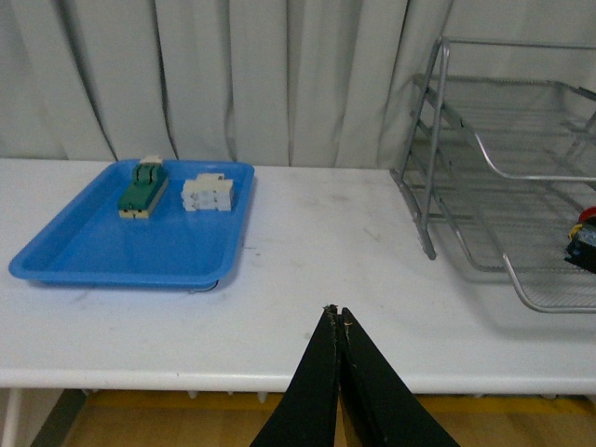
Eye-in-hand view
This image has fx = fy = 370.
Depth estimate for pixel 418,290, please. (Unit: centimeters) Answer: approx. 46.5 centimeters
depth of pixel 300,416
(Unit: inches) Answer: approx. 2.5 inches
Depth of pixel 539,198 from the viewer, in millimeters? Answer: approx. 577 millimeters
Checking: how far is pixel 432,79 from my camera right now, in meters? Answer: approx. 0.596 meters
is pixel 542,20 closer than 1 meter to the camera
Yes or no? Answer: yes
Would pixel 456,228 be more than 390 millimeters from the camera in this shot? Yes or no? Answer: yes
